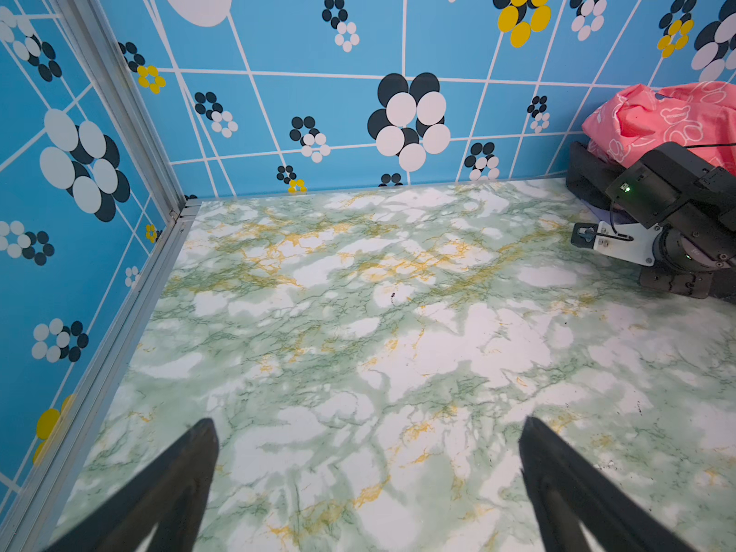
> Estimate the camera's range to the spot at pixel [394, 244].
~508 mm.
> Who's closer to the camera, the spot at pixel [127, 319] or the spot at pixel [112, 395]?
The spot at pixel [112, 395].
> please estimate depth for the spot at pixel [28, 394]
~330 mm.
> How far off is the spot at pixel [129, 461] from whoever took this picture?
~297 mm.
